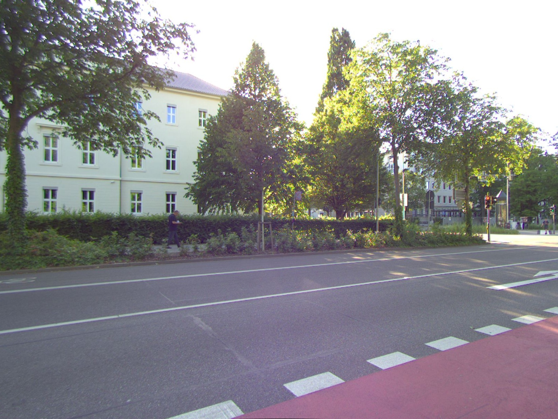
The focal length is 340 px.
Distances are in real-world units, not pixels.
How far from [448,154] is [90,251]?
20.0 m

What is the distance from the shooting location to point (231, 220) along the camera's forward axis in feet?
65.1

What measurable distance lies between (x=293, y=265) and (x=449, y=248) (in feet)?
31.2

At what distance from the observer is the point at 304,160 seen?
2391 cm

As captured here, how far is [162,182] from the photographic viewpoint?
32.4m

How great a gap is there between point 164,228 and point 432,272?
44.2ft

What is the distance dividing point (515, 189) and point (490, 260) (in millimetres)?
53936

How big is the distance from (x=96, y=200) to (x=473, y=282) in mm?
29559

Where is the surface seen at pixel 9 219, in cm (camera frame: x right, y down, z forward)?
(-810, 29, 1044)

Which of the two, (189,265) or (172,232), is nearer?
(189,265)

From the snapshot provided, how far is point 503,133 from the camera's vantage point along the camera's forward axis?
62.4 feet

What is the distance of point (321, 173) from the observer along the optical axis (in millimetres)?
25708

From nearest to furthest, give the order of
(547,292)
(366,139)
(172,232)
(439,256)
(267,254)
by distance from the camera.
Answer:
(547,292) → (439,256) → (267,254) → (172,232) → (366,139)

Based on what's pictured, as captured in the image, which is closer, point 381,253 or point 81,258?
point 81,258

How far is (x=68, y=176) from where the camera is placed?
93.0 feet

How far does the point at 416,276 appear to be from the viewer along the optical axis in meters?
8.19

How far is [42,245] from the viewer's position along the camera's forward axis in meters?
10.8

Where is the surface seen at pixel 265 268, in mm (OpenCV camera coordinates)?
(-386, 1595, 9625)

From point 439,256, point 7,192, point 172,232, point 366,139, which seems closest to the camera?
point 7,192

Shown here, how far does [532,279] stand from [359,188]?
751 inches

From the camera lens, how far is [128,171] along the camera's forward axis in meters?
31.0

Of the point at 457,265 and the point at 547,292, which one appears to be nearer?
the point at 547,292

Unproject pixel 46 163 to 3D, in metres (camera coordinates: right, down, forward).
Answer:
(-18.49, -3.51, 27.61)
